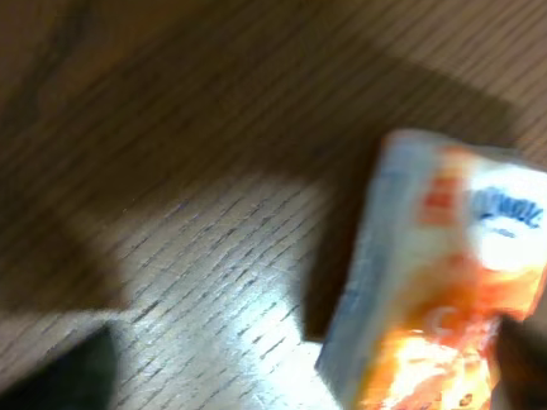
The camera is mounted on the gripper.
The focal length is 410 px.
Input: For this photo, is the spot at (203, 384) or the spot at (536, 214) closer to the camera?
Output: The nearer one is the spot at (536, 214).
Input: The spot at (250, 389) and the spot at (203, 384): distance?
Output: The distance is about 14 mm.
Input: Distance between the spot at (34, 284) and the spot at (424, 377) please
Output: 96 mm or so.
